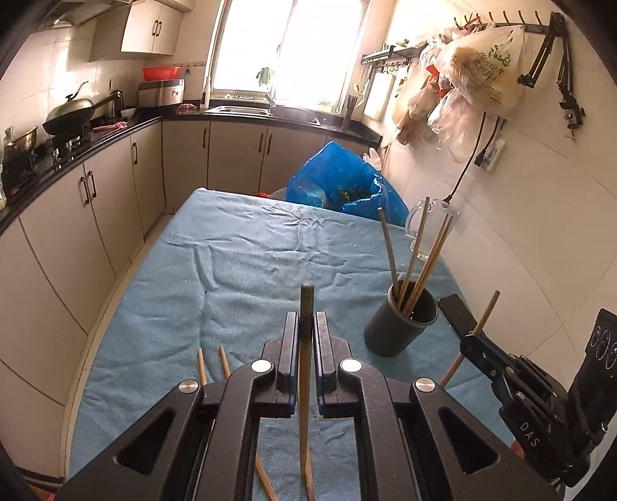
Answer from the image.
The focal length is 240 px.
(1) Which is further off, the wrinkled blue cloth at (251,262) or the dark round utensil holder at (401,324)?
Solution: The wrinkled blue cloth
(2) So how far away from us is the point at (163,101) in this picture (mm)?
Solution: 1030 millimetres
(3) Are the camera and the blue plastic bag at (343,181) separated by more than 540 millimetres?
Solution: Yes
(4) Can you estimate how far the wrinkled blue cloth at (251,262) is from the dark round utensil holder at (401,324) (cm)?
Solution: 27.7 centimetres
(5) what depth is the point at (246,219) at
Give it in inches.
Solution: 20.7 inches
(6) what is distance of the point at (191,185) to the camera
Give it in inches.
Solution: 58.7 inches
